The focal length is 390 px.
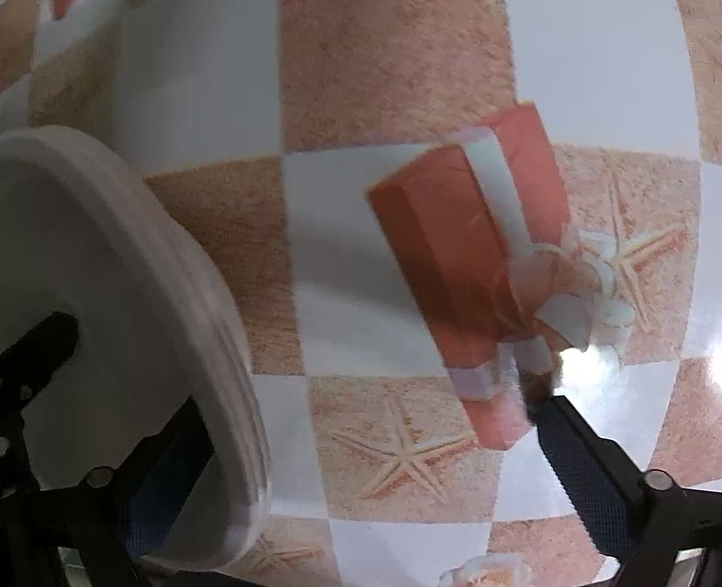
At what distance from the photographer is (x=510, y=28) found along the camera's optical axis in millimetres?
77

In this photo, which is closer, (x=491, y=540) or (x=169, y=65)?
(x=169, y=65)

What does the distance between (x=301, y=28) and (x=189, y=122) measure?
0.135 ft

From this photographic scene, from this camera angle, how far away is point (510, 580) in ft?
0.424

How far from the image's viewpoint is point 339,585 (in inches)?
5.64

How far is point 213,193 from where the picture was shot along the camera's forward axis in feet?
0.332

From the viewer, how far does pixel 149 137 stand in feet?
0.326

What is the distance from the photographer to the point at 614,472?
62mm

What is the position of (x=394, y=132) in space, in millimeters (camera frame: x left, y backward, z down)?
(-8, -90, -40)

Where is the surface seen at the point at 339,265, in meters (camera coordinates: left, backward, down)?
(0.006, -0.102, -0.007)

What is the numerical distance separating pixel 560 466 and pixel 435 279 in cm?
6.1

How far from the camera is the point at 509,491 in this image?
4.51 inches

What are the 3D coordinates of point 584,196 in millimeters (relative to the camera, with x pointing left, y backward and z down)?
(-58, -86, -25)

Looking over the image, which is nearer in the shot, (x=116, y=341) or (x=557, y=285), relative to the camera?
(x=557, y=285)

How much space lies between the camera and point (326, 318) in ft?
0.349

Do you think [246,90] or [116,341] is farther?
[116,341]

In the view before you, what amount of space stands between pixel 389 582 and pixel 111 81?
0.225 meters

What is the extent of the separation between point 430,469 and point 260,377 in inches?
2.44

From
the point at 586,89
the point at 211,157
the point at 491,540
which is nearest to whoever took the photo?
the point at 586,89

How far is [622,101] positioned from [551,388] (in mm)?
84

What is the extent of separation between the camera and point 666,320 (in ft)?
0.298

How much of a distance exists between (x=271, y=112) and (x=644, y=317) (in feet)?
0.395

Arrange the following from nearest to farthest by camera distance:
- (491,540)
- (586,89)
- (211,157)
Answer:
(586,89) < (211,157) < (491,540)
